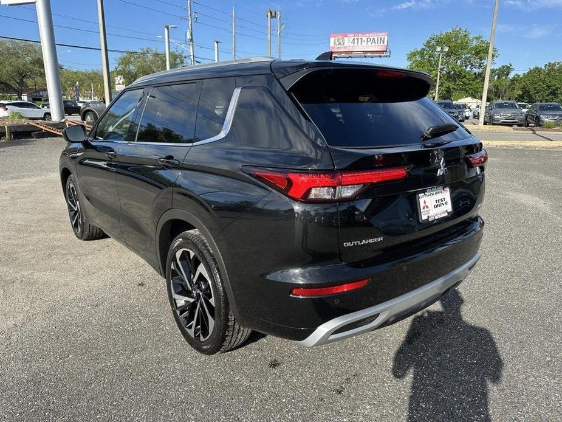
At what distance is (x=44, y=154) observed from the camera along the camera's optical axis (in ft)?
36.9

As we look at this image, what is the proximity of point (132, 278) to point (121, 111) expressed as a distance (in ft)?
4.98

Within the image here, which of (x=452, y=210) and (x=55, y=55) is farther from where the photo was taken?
(x=55, y=55)

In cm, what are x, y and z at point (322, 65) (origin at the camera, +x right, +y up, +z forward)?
(23, 78, 214)

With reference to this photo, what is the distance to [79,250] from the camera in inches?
172

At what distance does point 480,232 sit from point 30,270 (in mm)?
3997

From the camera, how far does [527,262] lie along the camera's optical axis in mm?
4078

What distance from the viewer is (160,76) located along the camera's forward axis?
10.3ft

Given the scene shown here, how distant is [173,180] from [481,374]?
2.23 meters

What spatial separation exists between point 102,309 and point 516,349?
3028 millimetres

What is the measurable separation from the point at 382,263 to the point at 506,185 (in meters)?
6.96

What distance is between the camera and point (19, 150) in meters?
11.8

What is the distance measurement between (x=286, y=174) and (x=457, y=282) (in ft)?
4.78

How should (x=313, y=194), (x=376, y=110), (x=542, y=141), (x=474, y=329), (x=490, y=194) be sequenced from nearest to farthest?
(x=313, y=194), (x=376, y=110), (x=474, y=329), (x=490, y=194), (x=542, y=141)

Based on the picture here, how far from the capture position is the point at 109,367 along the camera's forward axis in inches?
97.3

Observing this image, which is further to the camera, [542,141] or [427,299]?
[542,141]

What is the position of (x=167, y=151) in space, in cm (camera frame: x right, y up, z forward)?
(-76, 40, 265)

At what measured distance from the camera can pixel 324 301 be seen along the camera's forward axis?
1919 millimetres

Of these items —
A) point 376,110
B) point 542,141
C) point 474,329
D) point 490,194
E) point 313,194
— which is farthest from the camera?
point 542,141

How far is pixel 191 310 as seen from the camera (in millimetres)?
2645

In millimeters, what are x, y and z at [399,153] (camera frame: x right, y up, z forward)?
(603, 292, 2023)

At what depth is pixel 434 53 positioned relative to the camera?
59.3 metres

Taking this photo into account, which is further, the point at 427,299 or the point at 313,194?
the point at 427,299
